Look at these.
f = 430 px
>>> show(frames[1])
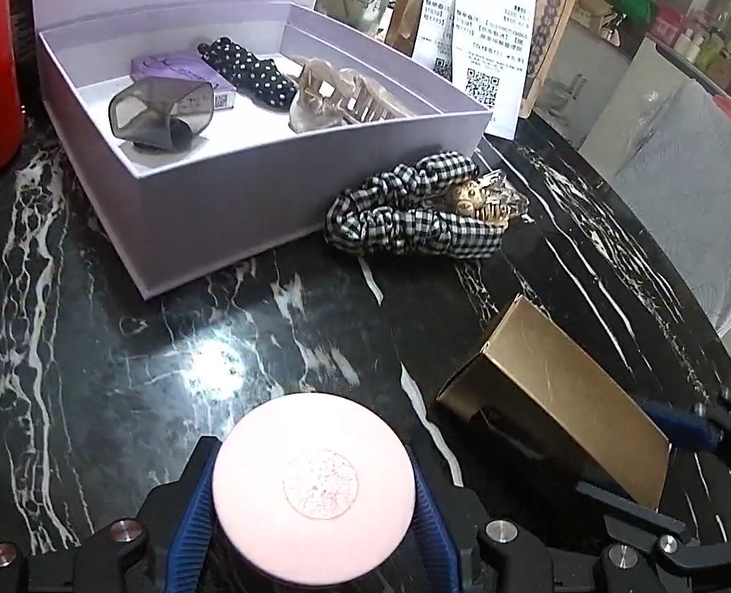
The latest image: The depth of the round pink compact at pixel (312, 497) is 9 centimeters.
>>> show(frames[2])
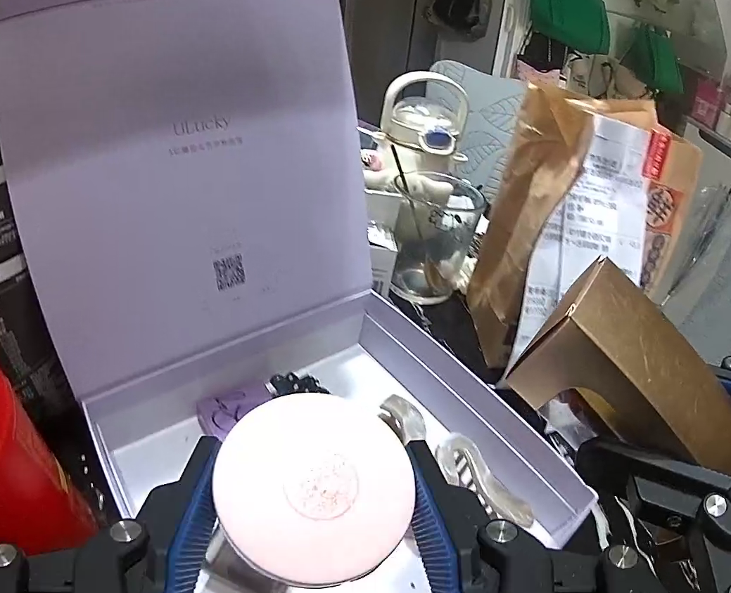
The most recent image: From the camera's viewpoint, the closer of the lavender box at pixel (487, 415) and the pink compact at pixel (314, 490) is the pink compact.
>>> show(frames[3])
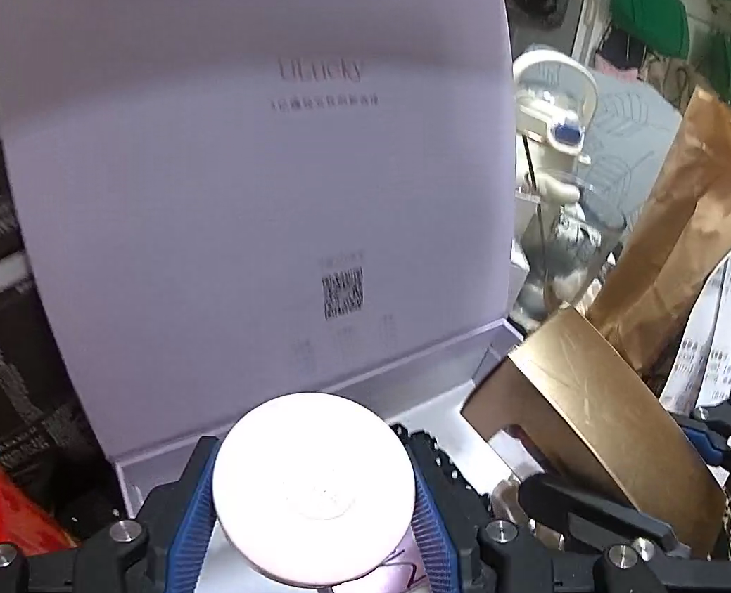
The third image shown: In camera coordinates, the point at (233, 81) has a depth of 13 centimeters.
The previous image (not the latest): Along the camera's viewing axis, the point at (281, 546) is 8 centimeters out.
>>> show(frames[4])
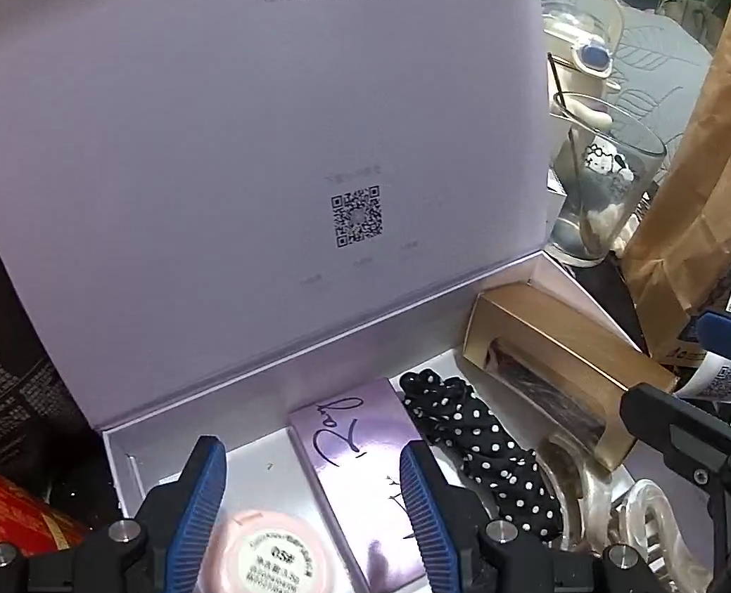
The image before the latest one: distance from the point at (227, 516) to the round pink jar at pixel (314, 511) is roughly 2 centimeters
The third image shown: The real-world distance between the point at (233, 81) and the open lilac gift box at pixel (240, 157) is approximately 3 centimeters.
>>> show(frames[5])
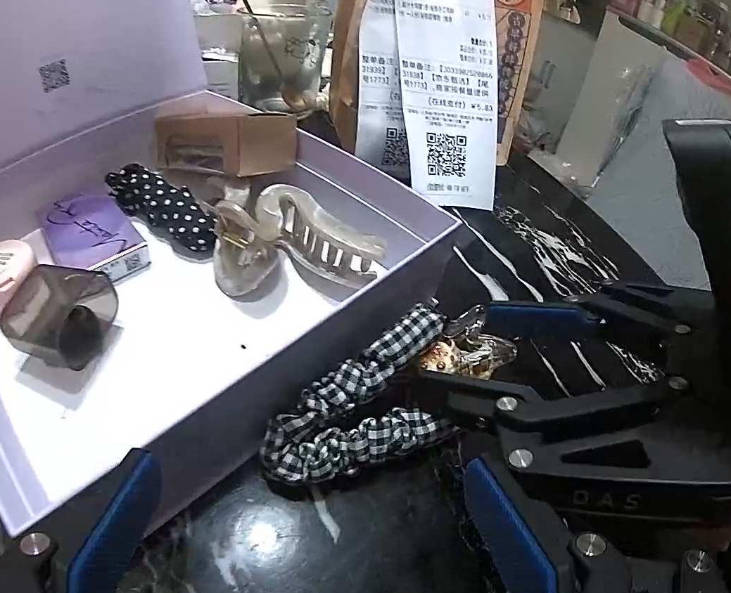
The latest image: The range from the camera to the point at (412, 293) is 20 centimeters.
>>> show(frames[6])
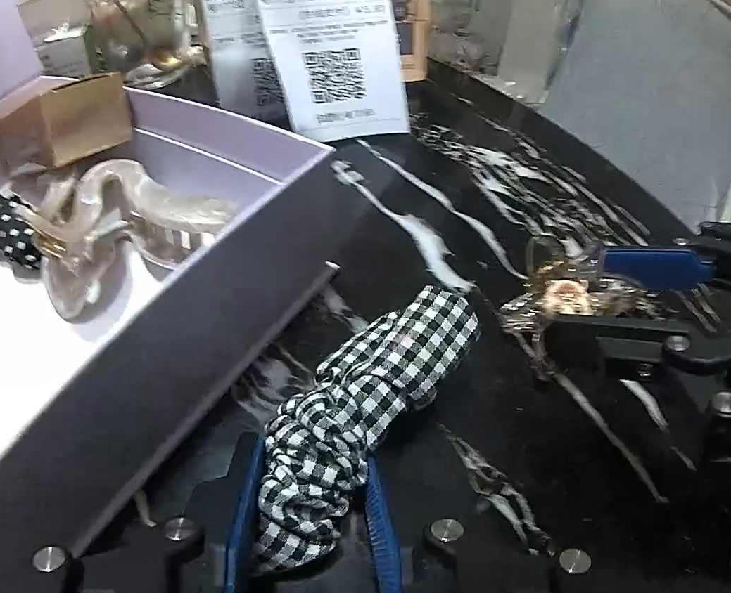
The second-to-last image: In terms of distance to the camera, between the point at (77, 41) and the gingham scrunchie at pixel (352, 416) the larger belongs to the point at (77, 41).
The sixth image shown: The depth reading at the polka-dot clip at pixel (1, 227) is 15 centimeters.
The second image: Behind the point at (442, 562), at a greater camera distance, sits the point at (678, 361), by 3 centimeters.
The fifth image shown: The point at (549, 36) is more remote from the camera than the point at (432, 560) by 162 centimeters.
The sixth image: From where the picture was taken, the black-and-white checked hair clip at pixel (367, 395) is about 11 centimeters away.
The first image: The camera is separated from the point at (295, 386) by 16 centimeters.
